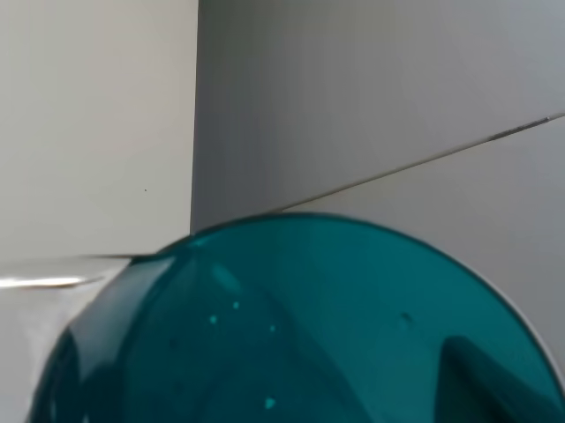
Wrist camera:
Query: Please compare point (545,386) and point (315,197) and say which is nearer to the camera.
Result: point (545,386)
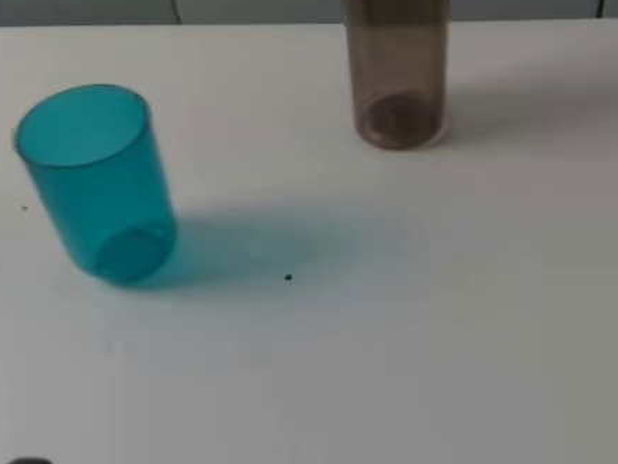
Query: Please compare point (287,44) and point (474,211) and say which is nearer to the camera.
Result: point (474,211)
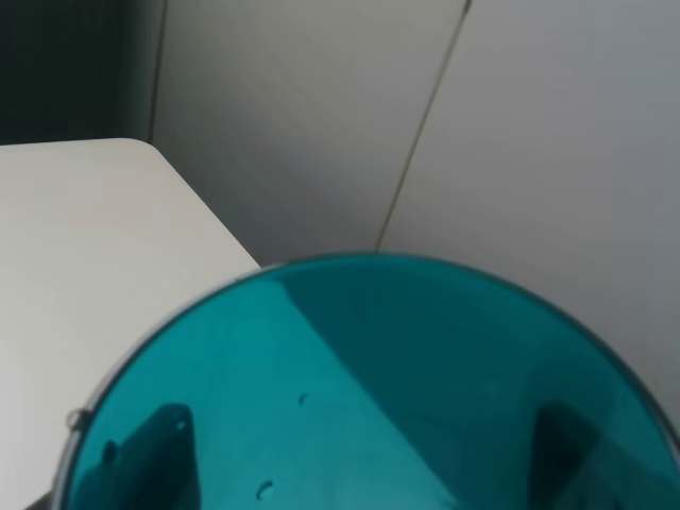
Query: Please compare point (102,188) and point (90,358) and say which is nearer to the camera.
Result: point (90,358)
